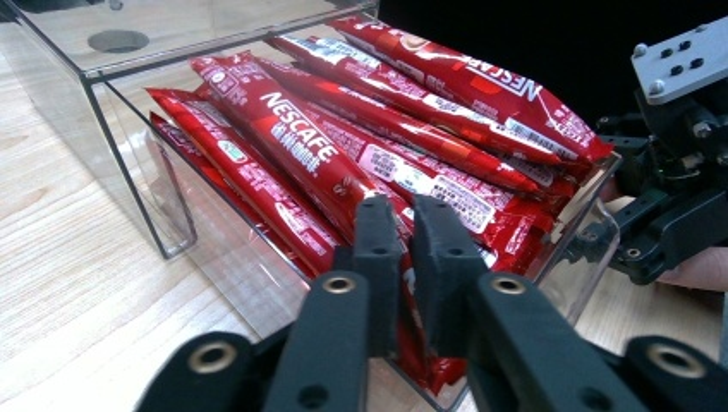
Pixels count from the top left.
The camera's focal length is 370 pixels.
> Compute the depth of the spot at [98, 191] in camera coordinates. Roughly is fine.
Roughly 9 inches
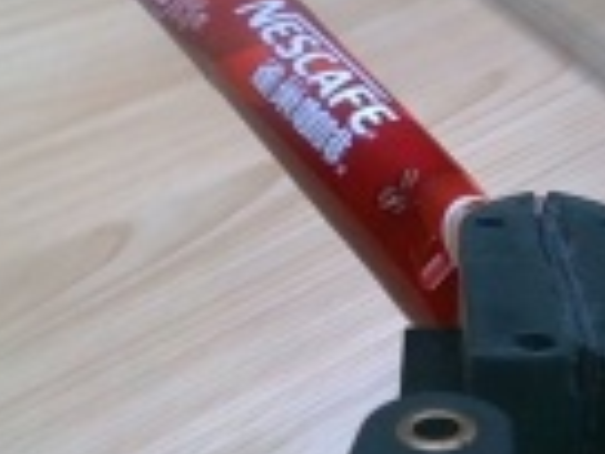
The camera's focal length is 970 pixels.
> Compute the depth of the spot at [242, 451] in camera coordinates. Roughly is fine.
Roughly 8 inches
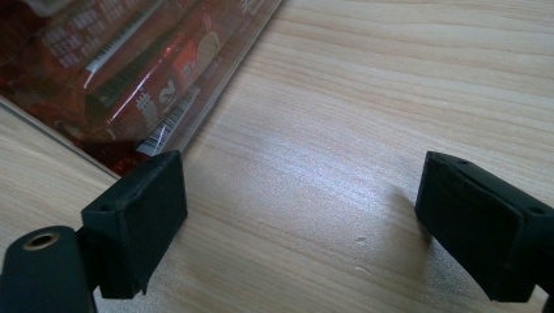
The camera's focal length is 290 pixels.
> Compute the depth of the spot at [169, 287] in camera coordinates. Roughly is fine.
Roughly 4 inches
